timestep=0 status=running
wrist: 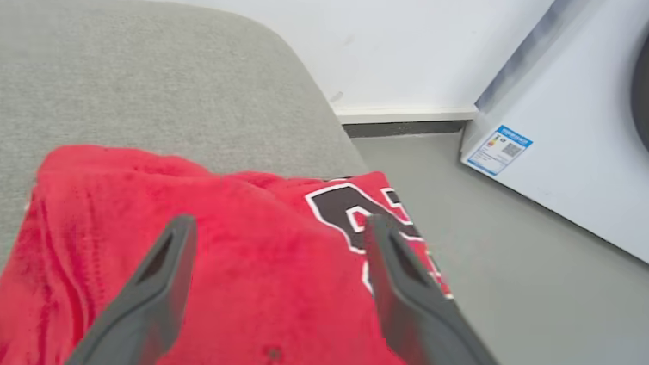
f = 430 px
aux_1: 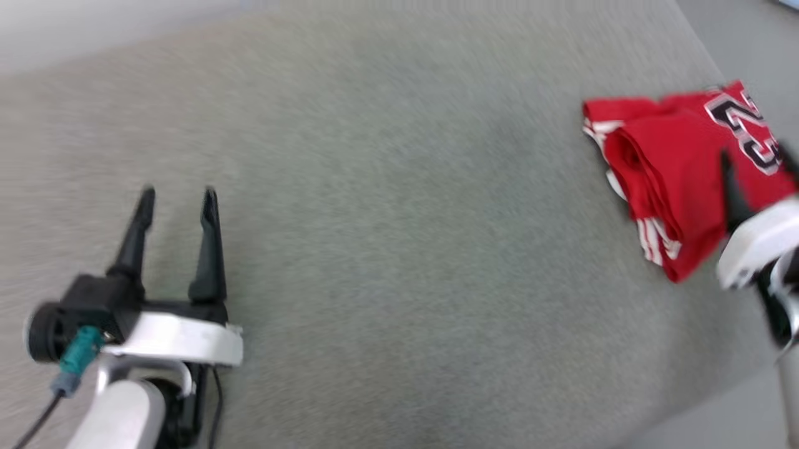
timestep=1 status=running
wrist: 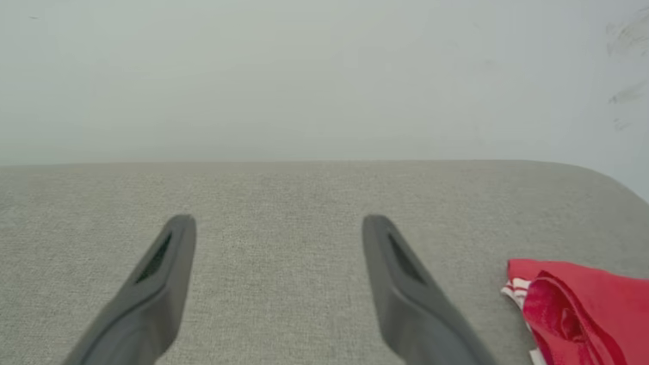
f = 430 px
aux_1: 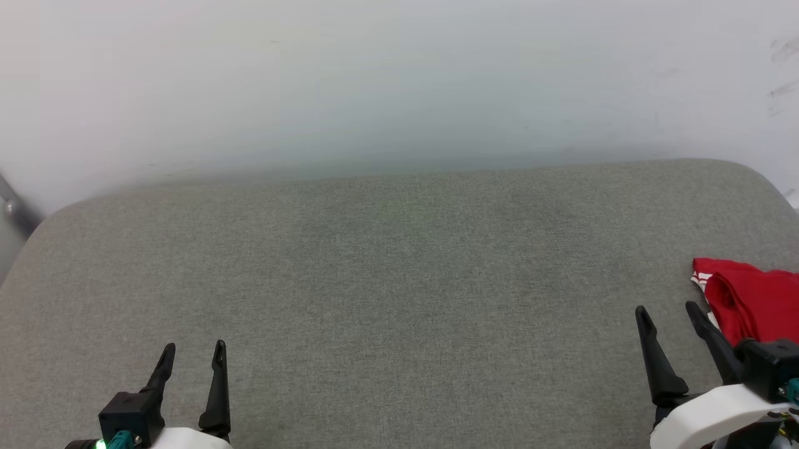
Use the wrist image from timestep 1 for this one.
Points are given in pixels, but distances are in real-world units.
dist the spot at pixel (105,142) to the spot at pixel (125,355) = 69 centimetres
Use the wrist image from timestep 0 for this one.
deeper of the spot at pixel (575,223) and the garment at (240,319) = the spot at pixel (575,223)
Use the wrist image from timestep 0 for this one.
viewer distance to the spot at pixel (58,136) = 22 centimetres
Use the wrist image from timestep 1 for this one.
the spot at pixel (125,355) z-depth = 7 centimetres
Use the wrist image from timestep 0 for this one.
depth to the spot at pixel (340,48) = 71 centimetres
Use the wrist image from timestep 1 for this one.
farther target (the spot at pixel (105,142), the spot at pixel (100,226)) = the spot at pixel (105,142)
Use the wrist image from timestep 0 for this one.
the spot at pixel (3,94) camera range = 23 centimetres
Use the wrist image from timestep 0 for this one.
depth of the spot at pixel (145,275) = 8 centimetres
